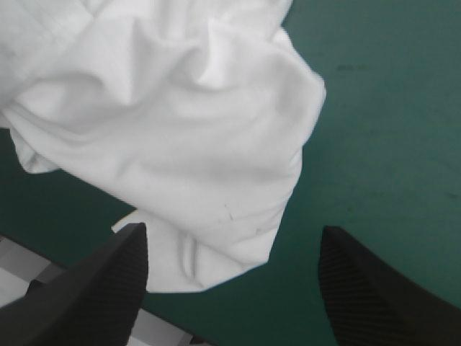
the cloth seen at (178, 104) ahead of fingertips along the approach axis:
119 millimetres
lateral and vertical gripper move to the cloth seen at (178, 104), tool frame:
left by 34 millimetres, then up by 24 millimetres
